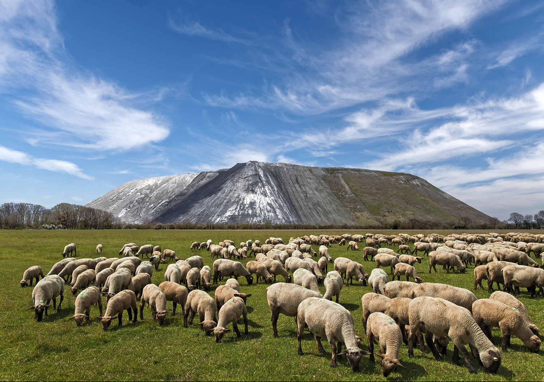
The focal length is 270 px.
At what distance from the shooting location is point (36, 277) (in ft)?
61.3

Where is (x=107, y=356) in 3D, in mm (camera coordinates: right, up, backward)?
(-5603, -5641, -9180)

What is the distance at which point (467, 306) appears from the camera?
10430 mm

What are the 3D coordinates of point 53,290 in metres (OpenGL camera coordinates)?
(-11.12, -5.10, -13.73)

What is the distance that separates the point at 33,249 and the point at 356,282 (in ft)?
137

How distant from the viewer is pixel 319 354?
364 inches

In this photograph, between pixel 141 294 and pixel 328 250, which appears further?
pixel 328 250

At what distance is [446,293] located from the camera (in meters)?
10.8

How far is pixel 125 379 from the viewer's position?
7.86m

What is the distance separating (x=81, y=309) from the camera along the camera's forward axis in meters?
12.2

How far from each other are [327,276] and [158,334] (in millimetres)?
8340

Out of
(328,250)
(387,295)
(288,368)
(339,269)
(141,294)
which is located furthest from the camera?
(328,250)

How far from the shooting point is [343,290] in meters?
17.5

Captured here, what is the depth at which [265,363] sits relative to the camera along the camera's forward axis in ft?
28.3

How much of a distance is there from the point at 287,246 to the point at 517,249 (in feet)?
80.4

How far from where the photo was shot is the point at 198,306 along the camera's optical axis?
11.7 m

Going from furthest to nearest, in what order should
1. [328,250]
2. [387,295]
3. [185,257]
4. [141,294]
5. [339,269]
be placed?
[328,250], [185,257], [339,269], [141,294], [387,295]

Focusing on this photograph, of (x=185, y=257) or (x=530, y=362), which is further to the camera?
(x=185, y=257)

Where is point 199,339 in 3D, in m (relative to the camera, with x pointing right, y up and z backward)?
(-2.81, -5.77, -10.45)

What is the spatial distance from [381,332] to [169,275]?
13.7 metres

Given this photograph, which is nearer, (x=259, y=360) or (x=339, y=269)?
(x=259, y=360)

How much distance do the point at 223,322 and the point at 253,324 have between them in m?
2.29

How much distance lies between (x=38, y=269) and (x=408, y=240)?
5265 centimetres
